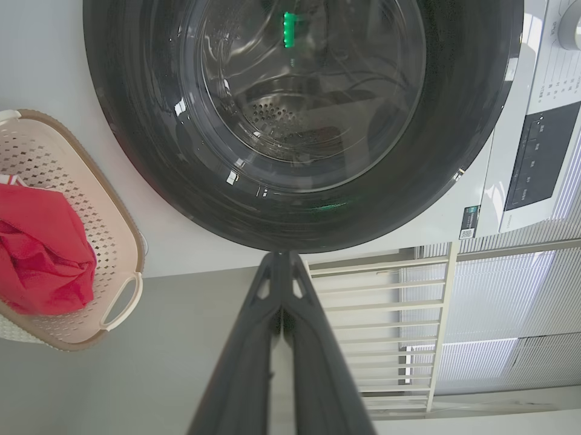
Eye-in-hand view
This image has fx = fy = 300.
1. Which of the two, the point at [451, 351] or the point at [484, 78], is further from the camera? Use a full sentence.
From the camera's viewpoint, the farther of the point at [451, 351] and the point at [484, 78] is the point at [451, 351].
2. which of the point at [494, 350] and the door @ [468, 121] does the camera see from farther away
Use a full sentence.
From the camera's viewpoint, the farther of the point at [494, 350] and the door @ [468, 121] is the point at [494, 350].
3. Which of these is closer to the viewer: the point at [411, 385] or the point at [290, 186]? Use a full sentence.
Between the point at [411, 385] and the point at [290, 186], the one more in the foreground is the point at [290, 186].
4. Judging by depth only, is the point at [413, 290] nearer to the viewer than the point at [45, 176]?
No
